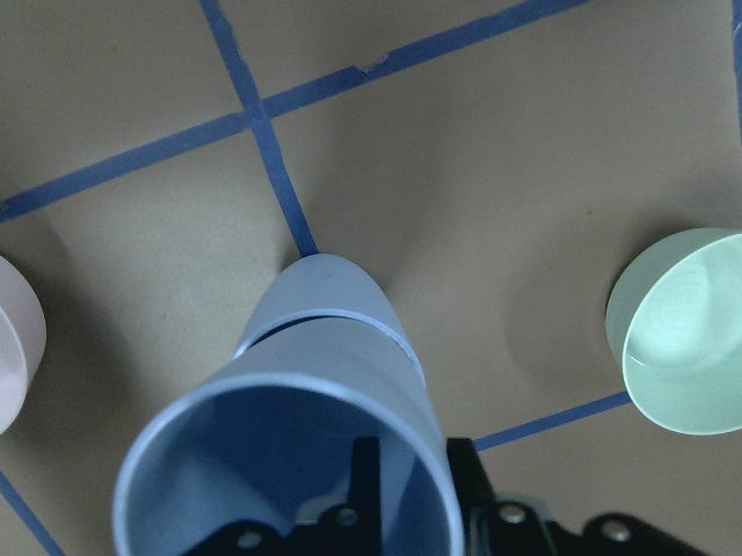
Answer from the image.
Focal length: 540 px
Is the mint-green bowl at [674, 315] on the gripper's right or left side? -> Right
How far must the jaws travel forward to reach the level of the mint-green bowl? (in centimetres) -> 16.4 centimetres
How far is the mint-green bowl displaced vertically from the end effector's aim, in the end effector frame? (in centimetres) -> 1.7 centimetres up
